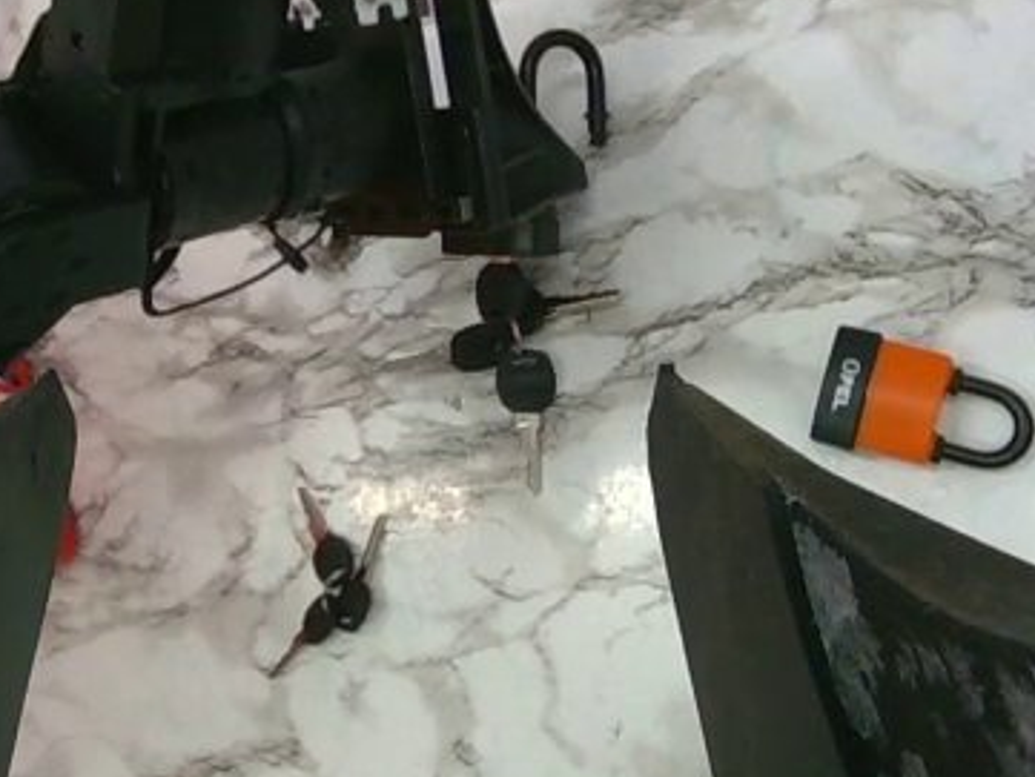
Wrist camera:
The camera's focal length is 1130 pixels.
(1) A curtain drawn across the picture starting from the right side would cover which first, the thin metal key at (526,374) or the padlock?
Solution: The padlock.
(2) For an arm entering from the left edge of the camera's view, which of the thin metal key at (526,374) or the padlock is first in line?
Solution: The thin metal key.
